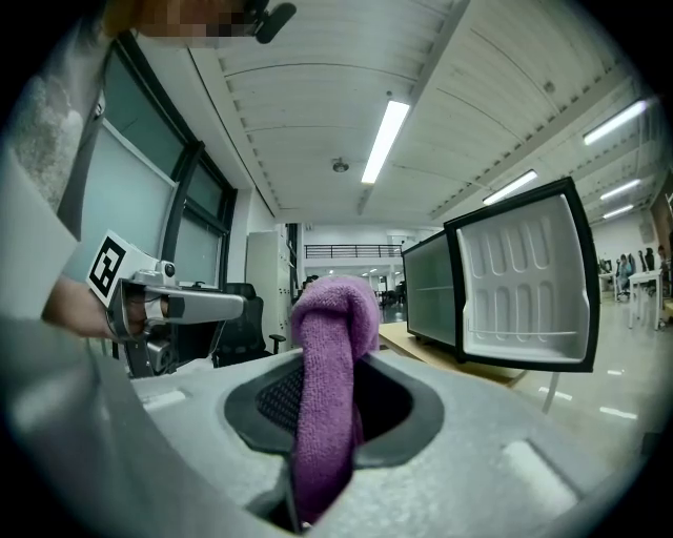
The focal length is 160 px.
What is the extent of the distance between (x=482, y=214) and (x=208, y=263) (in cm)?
230.4

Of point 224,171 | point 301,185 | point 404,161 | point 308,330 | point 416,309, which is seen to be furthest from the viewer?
point 301,185

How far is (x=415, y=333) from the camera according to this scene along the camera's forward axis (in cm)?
74.6

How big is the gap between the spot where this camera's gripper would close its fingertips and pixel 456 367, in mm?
569

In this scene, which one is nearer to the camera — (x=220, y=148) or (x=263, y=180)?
(x=220, y=148)

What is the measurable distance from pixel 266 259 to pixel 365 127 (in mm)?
1995

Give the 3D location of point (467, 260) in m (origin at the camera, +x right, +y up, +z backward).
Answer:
(0.385, 0.030, -0.395)

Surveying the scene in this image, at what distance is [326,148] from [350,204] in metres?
1.509

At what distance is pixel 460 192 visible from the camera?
2.587 metres

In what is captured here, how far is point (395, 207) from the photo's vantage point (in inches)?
131.15

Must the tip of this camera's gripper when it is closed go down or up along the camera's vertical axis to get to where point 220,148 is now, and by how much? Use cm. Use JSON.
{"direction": "up", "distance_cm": 137.0}

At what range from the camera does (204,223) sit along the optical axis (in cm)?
146.2

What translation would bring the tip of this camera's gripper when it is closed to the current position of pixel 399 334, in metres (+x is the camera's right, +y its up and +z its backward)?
(0.380, -0.342, -0.788)

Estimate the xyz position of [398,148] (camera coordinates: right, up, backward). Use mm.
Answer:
(808, 1639, -1753)

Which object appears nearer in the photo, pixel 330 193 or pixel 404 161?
pixel 404 161

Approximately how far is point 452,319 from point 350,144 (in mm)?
2217

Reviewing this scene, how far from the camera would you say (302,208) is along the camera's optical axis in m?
3.311

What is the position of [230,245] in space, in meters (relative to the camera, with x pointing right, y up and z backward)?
(-1.413, 0.328, -1.847)

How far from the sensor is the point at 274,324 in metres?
1.759

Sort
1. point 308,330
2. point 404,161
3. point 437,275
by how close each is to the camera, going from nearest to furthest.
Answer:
1. point 308,330
2. point 437,275
3. point 404,161

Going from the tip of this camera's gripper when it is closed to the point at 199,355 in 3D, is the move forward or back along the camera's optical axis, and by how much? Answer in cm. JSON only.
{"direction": "forward", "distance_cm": 3.7}

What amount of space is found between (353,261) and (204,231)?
3736 mm

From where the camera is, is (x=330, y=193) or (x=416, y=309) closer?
(x=416, y=309)

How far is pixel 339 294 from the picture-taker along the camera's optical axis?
8.3 cm

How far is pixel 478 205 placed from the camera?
2.721 meters

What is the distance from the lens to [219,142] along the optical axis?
1141 millimetres

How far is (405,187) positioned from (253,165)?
8.361 ft
